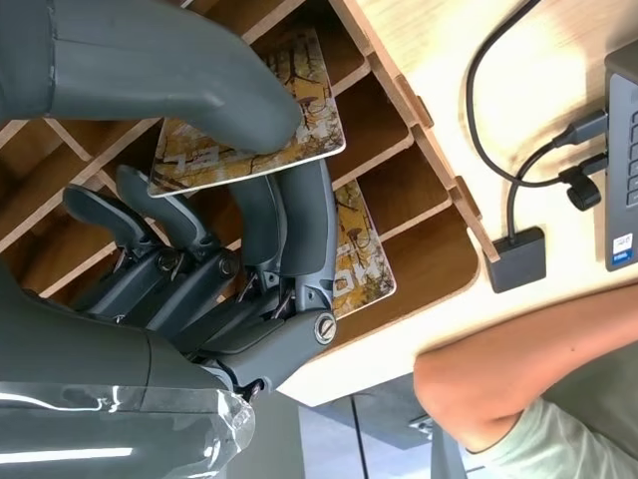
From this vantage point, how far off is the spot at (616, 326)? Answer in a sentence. The camera sees the spot at (616, 326) at a depth of 14.3 inches.
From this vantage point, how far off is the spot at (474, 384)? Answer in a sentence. The camera sees the spot at (474, 384) at a depth of 15.2 inches.
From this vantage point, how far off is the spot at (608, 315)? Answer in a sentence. The camera sees the spot at (608, 315) at a depth of 14.4 inches.
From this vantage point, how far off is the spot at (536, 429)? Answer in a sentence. The camera sees the spot at (536, 429) at a depth of 15.4 inches.
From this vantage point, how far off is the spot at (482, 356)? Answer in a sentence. The camera sees the spot at (482, 356) at a depth of 15.3 inches.
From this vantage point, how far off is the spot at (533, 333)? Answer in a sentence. The camera sees the spot at (533, 333) at a depth of 14.9 inches.
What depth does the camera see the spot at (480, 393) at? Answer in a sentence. In this image, the depth of the spot at (480, 393) is roughly 15.2 inches.
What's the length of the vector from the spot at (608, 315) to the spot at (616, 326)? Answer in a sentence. As the crow flies, the spot at (608, 315) to the spot at (616, 326) is 0.4 inches.
